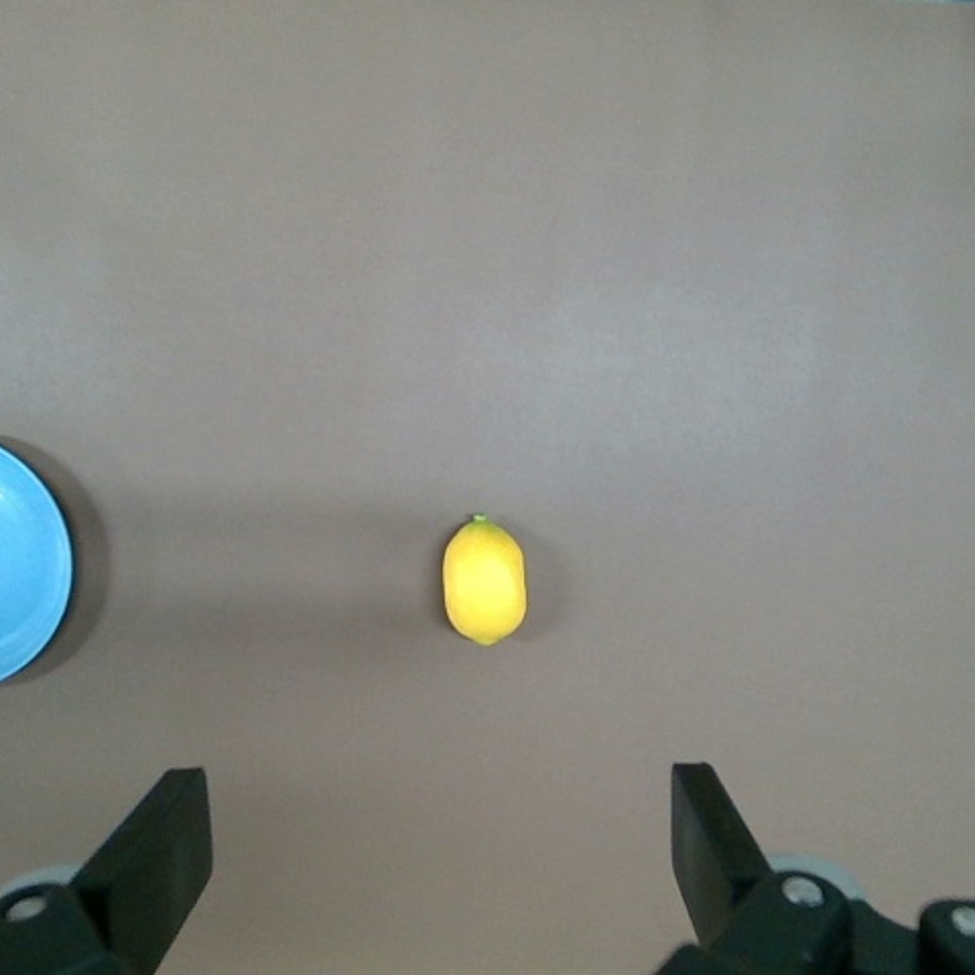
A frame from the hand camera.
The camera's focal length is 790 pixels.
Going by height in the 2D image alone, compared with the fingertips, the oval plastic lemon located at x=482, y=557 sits higher.
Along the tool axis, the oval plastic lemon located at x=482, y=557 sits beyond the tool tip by 38.0 cm.
